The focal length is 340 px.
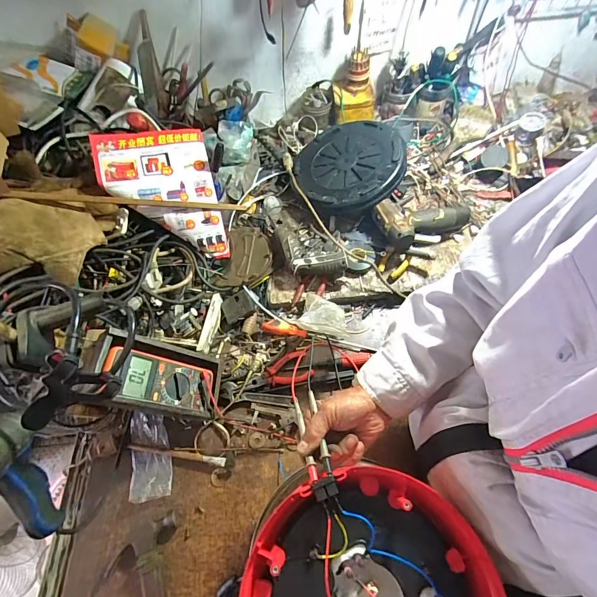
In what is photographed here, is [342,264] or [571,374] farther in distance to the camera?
[342,264]

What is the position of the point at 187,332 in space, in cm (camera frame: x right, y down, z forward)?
(-20.7, 6.4, 63.6)

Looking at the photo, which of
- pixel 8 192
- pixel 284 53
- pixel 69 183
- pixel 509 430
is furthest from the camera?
pixel 284 53

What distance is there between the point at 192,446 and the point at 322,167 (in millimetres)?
611

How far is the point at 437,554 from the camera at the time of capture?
377 mm

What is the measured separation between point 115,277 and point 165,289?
8.4cm

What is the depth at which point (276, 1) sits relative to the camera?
0.66 m

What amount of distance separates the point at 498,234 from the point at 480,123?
1.875 ft

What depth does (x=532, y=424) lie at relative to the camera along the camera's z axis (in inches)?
9.74

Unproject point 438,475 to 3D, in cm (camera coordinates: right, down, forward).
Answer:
(17.2, 21.7, 41.6)

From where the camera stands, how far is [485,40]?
0.75 m

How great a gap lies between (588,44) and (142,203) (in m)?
1.08

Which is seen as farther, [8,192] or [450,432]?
[8,192]

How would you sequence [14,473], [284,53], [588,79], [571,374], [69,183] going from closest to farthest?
[571,374]
[14,473]
[69,183]
[284,53]
[588,79]

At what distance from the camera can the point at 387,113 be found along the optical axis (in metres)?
0.85

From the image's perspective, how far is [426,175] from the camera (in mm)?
799

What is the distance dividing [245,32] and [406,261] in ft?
2.06

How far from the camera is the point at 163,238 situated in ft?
2.21

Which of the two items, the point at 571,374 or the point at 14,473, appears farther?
the point at 14,473

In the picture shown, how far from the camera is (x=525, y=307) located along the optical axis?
284mm

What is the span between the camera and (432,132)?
2.752 ft

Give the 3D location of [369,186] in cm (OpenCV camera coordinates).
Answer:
(14.3, -22.5, 68.7)

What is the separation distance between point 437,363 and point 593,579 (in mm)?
223
